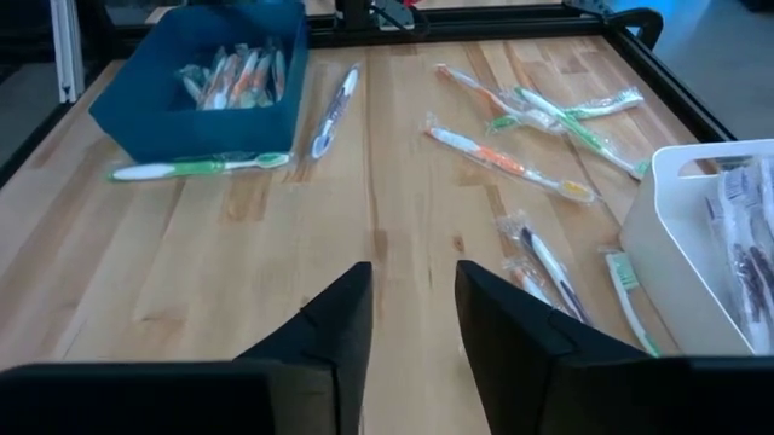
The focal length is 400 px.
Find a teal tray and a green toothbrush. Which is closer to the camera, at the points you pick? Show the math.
Teal tray: at (207, 77), depth ≈ 49.2 cm
Green toothbrush: at (200, 166), depth ≈ 39.9 cm
Comparison: 39.9 < 49.2
Answer: green toothbrush
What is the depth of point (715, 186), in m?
0.298
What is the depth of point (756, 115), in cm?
178.4
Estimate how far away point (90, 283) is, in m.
0.316
